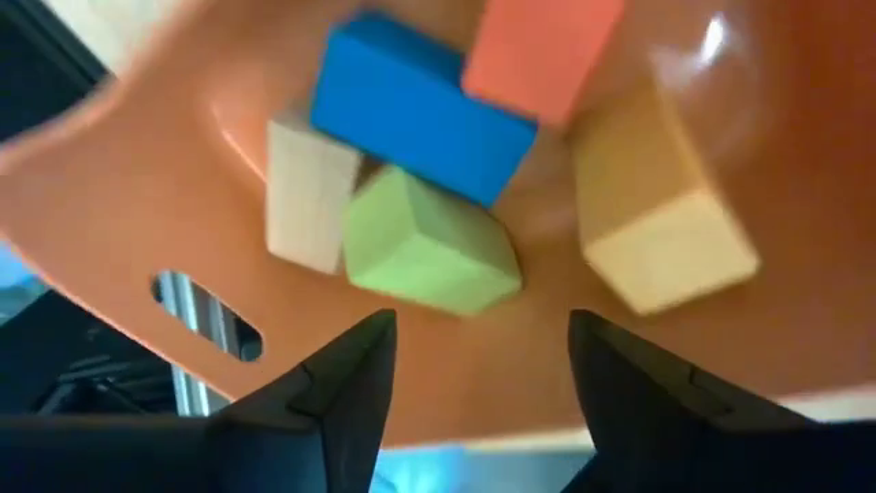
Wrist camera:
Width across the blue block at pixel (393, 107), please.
Around 3.7 cm.
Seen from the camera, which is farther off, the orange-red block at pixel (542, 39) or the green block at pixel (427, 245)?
The green block.
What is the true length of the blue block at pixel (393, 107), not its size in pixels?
Around 6.0 cm.
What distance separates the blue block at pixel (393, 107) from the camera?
Around 12.3 cm.
